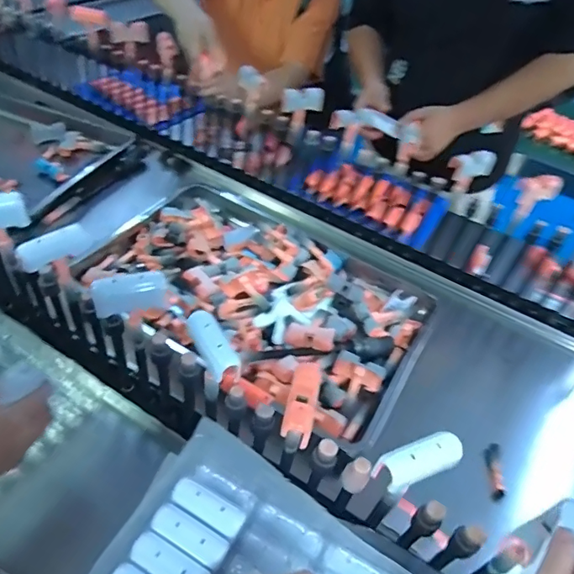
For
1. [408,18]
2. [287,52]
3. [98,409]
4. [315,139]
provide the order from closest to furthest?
[98,409]
[315,139]
[408,18]
[287,52]

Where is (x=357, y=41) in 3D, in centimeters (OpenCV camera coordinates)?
(17.6, -61.6, 124.0)

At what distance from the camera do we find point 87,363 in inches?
27.82

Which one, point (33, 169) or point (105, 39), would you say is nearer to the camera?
point (33, 169)

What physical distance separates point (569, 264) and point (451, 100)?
17.04 inches

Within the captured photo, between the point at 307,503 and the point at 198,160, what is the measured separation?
91.2 centimetres

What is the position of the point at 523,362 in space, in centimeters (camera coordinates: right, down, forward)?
(48.5, 15.7, 99.4)

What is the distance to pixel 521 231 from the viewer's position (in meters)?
0.89

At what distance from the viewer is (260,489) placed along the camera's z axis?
49.5 cm

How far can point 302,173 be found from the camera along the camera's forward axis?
1051 millimetres

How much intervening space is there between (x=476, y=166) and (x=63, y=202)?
79.9cm

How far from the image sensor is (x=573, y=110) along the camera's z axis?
1909 millimetres

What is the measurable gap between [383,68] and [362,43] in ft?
0.37

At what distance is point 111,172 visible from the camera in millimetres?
1066

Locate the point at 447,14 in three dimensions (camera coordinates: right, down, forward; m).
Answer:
(0.339, -0.576, 1.055)

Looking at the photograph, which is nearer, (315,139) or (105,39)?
(315,139)

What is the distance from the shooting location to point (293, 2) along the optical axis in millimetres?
1241

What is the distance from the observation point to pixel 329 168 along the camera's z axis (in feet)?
3.28

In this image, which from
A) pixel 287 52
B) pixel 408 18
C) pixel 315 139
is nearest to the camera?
pixel 315 139

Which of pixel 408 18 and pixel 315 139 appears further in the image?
pixel 408 18

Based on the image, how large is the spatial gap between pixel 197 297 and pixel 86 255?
0.720 ft

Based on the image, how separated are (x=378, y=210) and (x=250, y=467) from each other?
0.71m

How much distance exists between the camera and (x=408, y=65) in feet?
3.68
